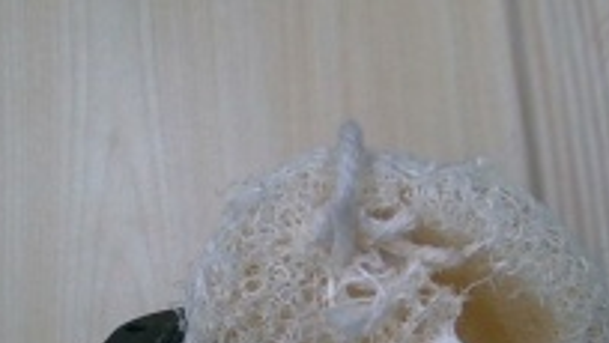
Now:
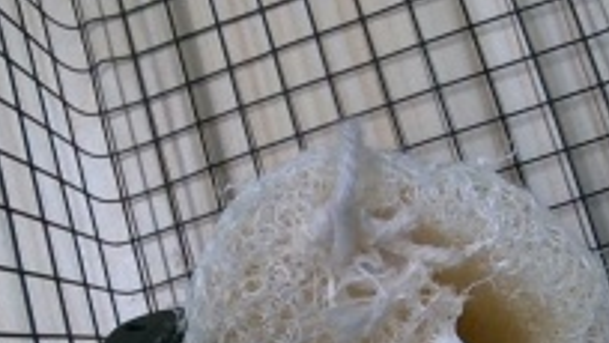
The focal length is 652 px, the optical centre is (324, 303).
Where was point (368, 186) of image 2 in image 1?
moved
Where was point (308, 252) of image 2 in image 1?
moved
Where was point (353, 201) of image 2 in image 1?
moved
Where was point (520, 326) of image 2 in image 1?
moved
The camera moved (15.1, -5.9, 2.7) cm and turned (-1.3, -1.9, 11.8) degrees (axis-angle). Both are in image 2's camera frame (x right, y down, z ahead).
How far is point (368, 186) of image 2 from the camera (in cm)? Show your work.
Match in image 1: it moved, so can't triangulate
Depth ≈ 7.6 cm
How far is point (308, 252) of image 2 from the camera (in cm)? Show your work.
Match in image 1: it moved, so can't triangulate
Depth ≈ 7.4 cm
